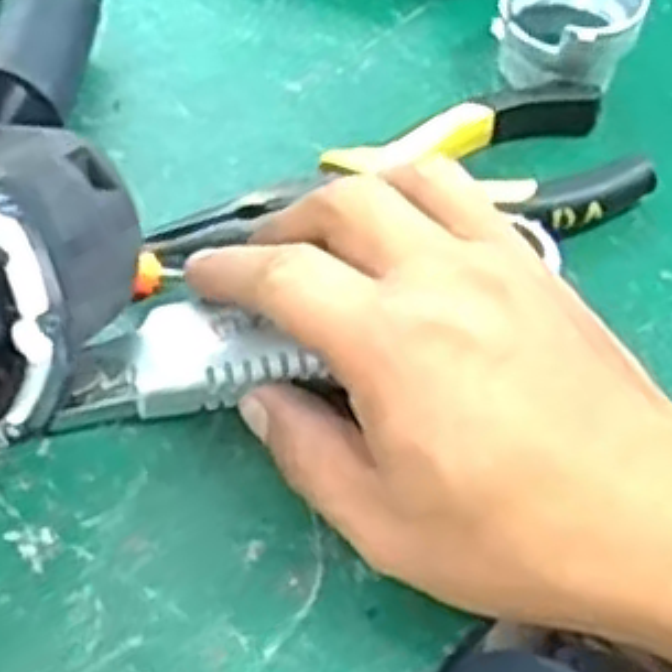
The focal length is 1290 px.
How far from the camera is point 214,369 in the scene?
33.6 cm

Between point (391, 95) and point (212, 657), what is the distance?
0.204m

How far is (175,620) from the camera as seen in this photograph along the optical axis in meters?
0.312

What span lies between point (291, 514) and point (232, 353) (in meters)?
0.045

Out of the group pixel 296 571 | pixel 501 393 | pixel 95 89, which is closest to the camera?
pixel 501 393

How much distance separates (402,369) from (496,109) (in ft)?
0.512

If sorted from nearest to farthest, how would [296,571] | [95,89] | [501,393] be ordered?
[501,393] < [296,571] < [95,89]

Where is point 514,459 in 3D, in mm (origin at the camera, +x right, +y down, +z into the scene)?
(38, 27, 279)

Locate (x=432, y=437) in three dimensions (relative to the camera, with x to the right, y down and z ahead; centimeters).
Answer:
(2.1, 2.2, 28.5)

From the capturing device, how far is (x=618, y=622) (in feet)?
0.938

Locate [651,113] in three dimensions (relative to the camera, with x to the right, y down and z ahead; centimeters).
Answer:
(10.6, -7.5, 43.8)

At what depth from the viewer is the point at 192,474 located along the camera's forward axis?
335mm

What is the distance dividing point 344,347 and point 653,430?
0.072 m

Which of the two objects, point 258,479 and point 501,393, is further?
point 258,479

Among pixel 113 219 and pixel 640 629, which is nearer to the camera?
pixel 640 629

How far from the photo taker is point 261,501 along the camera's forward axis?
33.2cm

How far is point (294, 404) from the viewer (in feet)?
1.071

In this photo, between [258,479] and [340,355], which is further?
[258,479]

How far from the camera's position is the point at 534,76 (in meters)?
0.433

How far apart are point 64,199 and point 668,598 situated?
0.162m

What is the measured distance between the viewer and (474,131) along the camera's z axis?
41.1 centimetres

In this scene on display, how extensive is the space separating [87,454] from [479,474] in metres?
0.111

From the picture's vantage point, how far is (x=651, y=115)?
1.434ft
